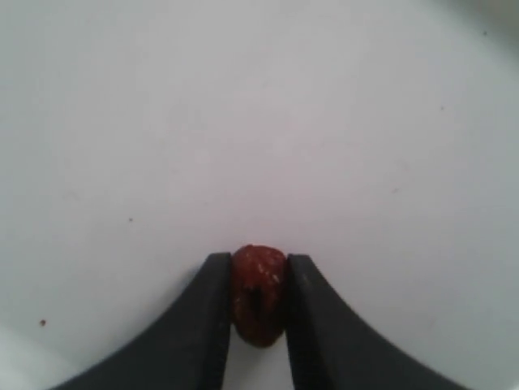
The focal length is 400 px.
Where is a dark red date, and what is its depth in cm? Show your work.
Position in the image: (258, 271)
Endpoints: (257, 346), (259, 246)
Size in the image = √((259 − 257)² + (346 − 246)²) = 100 px
True size ≈ 2.6 cm
Depth = focal length × true size ÷ size in the image = 400 × 2.6 ÷ 100 = 10.4 cm
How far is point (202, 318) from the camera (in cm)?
8.1
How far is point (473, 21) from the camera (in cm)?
12.1
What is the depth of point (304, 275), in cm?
10.0
